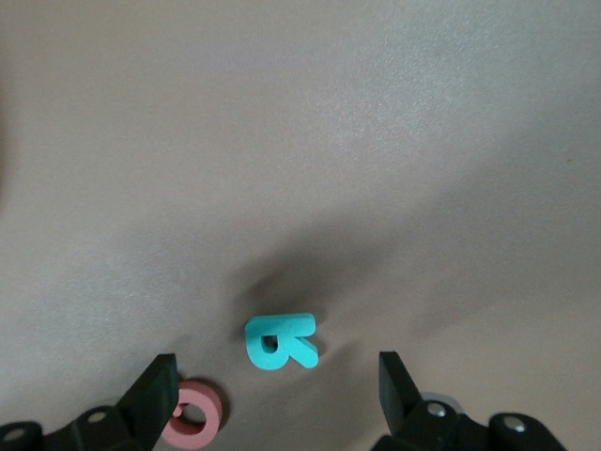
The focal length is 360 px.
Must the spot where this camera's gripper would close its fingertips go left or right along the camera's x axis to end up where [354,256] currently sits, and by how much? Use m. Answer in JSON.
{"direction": "right", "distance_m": 0.036}

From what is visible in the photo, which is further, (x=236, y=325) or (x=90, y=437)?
(x=236, y=325)

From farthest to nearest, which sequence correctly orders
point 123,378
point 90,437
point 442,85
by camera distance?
point 123,378
point 442,85
point 90,437

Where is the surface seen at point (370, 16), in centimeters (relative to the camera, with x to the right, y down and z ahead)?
(3.1, -9.6, 16.3)

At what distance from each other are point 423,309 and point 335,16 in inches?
5.66

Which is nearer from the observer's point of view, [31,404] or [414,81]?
[414,81]

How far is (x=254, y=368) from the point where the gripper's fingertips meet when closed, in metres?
0.028

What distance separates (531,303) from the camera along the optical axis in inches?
6.90

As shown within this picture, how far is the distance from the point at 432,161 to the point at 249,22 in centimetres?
10.6

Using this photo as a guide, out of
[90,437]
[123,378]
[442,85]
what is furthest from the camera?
[123,378]

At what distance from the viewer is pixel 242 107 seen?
17.0 cm

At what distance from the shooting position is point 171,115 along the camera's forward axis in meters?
0.172

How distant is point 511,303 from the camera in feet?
0.577

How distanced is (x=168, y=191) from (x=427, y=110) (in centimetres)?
12.8

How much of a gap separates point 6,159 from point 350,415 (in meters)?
0.215

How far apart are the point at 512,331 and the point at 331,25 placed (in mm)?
170

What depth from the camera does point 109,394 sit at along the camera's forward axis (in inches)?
7.45

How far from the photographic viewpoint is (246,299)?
181 millimetres

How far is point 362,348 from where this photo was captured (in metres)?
0.181

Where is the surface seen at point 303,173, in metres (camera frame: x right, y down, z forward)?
(0.001, -0.025, 0.173)

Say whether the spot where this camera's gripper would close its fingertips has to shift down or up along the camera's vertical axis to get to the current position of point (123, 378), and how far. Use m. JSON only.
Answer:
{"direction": "down", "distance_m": 0.019}

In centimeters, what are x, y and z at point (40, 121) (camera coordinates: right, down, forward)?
(-12.7, -5.1, 17.4)

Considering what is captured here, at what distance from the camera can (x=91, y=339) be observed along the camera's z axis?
18.6cm

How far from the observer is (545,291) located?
17.4 cm

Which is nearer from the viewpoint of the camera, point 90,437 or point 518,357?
point 90,437

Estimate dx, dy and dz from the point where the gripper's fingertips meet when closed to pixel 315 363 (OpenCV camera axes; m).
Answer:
(0.017, 0.006, 0.011)

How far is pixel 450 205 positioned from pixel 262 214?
0.293ft
